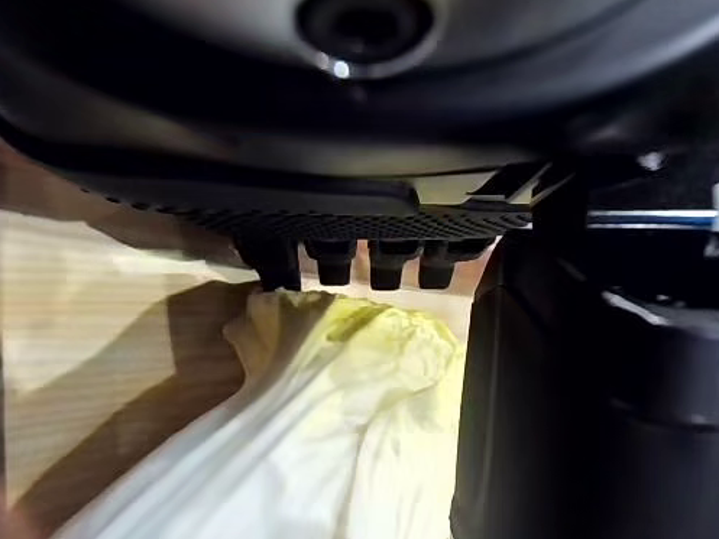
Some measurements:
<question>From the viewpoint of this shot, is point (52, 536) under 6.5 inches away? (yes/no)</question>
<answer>Yes.</answer>
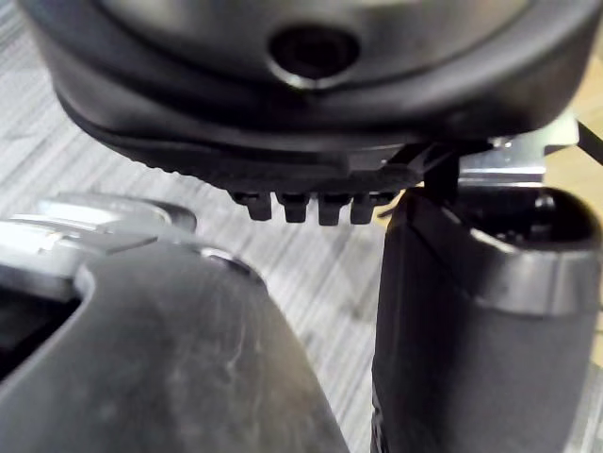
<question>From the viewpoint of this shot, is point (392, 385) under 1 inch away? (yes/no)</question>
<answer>No.</answer>
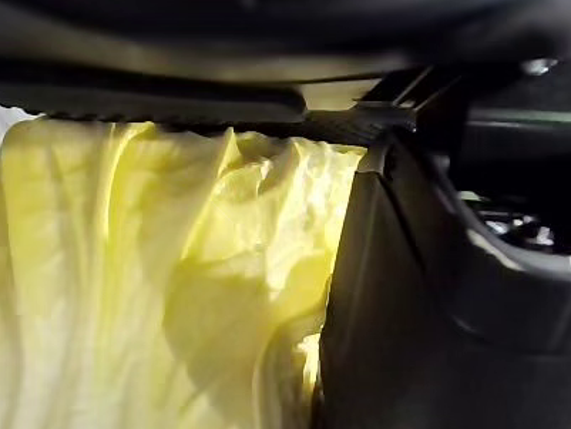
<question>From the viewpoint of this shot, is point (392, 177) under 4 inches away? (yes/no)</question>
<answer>Yes.</answer>
